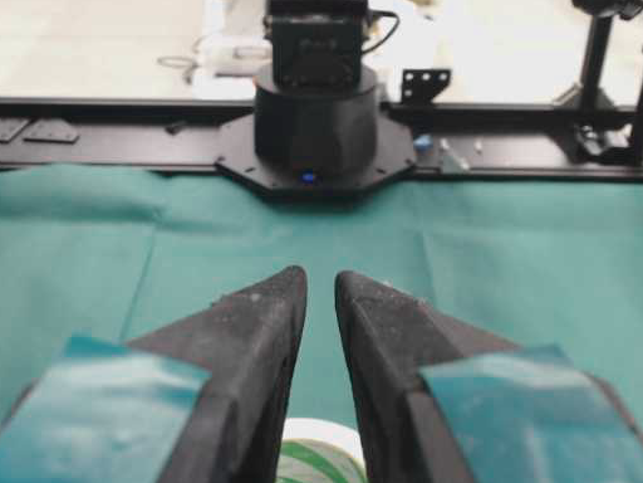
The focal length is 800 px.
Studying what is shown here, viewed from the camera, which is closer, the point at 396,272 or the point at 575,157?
the point at 396,272

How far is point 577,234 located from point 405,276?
0.178 m

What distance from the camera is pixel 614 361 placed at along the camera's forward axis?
0.581 m

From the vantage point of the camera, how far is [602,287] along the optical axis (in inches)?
26.01

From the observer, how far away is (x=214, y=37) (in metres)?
2.527

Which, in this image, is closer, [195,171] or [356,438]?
[356,438]

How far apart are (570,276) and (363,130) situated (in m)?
0.238

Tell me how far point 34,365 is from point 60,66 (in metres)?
2.369

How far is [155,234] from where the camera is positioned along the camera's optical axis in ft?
2.324

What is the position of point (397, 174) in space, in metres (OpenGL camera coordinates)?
(0.074, 0.065, -0.779)

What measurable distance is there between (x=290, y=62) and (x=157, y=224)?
0.641 feet

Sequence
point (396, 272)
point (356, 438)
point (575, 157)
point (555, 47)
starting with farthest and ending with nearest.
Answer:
point (555, 47) > point (575, 157) > point (396, 272) > point (356, 438)

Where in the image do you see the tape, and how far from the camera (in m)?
(319, 477), 0.450 m

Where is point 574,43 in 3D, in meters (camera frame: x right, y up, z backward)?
(0.909, 0.711, -2.903)

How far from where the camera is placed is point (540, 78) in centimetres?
260.5

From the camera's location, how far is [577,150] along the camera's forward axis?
871mm

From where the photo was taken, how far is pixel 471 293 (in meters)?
0.646

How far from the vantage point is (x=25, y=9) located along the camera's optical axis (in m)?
3.244
